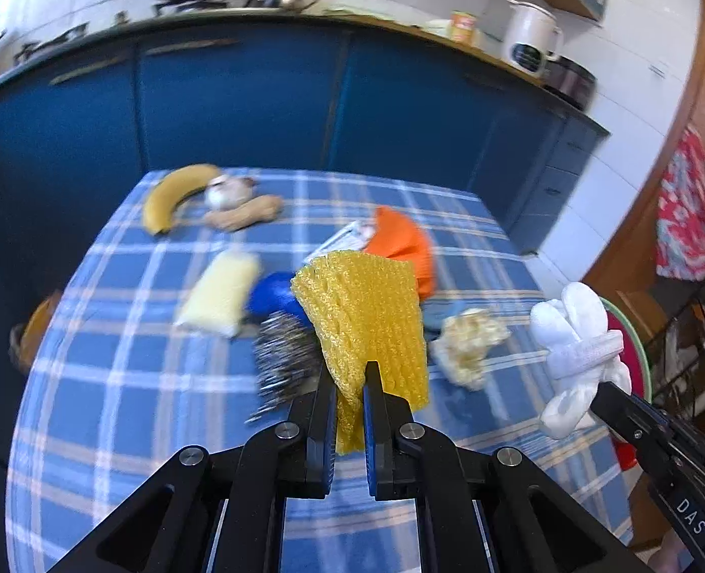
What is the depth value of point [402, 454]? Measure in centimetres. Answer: About 7.3 centimetres.
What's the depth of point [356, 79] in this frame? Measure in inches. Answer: 20.4 inches from the camera.
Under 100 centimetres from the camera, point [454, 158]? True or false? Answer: true
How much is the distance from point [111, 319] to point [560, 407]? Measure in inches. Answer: I'd say 13.0 inches.
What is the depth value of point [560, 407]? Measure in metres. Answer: Maybe 0.120 metres.
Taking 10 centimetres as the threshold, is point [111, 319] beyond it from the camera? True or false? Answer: true
